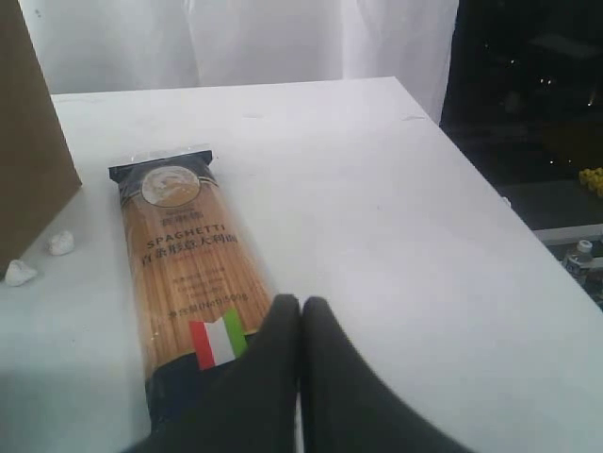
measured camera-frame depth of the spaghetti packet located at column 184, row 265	33.4 cm.
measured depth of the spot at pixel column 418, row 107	64.4 cm.
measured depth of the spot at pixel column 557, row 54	213.6 cm.
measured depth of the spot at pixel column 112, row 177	45.0 cm.
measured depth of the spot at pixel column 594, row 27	209.6 cm.
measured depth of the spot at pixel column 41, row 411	27.8 cm.
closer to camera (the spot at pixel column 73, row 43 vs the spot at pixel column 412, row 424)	The spot at pixel column 412, row 424.
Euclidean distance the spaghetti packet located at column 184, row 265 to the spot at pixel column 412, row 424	28.5 cm.
